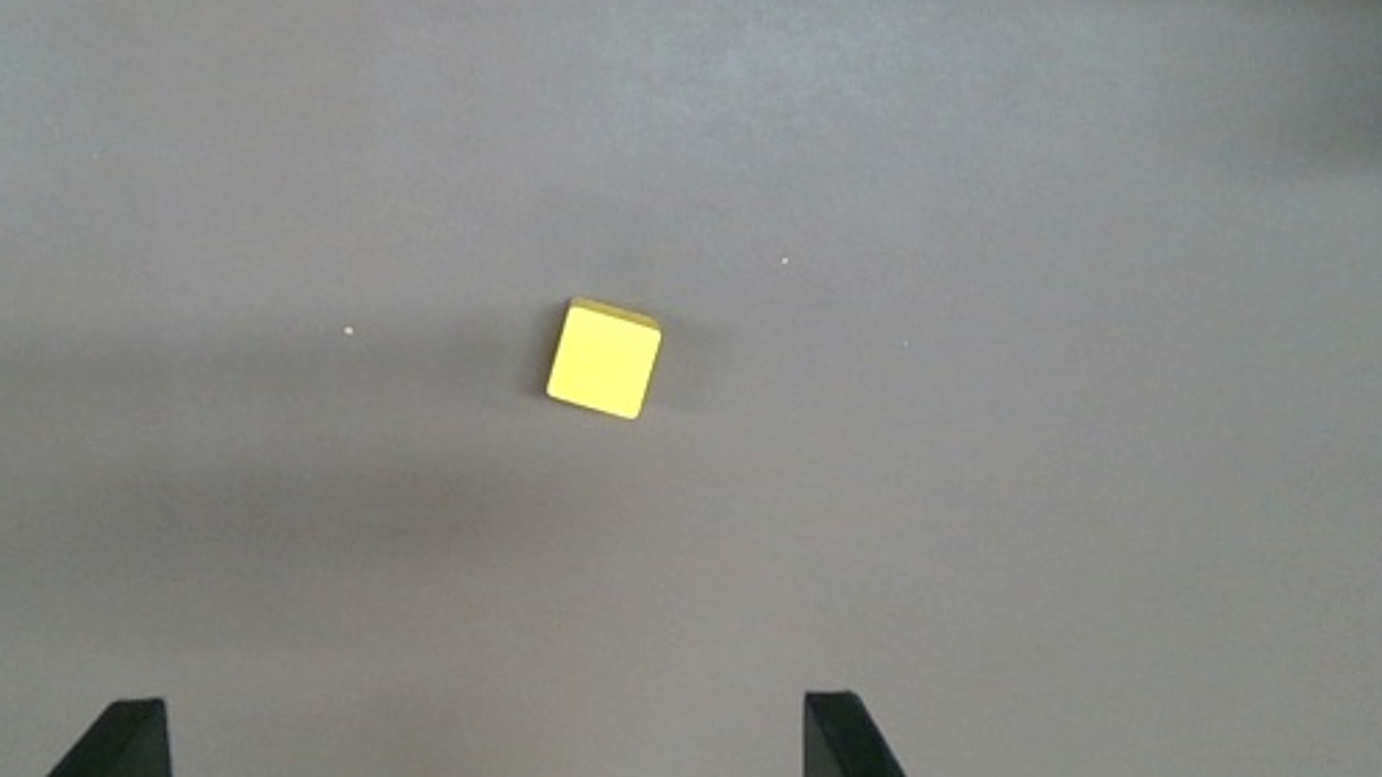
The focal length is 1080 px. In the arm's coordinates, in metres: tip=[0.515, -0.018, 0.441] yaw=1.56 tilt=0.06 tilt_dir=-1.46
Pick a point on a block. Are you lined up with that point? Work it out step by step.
Block: at (606, 362)
Spot straight below the gripper: (577, 344)
Offset right in the picture ≈ 0.014 m
Offset up in the picture ≈ -0.009 m
Picture right, in the arm's axes = (cos(yaw), sin(yaw)) = (cos(1.56), sin(1.56)) = (0.011, 1.000)
Picture up, in the arm's axes = (-sin(yaw), cos(yaw)) = (-1.000, 0.011)
Move = offset right × picture right + offset up × picture up = 0.014 × (0.011, 1.000) + (-0.009) × (-1.000, 0.011) = (0.009, 0.014) m
Goal = tip + move = (0.515, -0.018) + (0.009, 0.014) = (0.524, -0.004) m
Length of the move = √(0.009² + 0.014²) = 0.017 m
Lined up (within 0.02 m)? 0.017 < 0.02, so yes
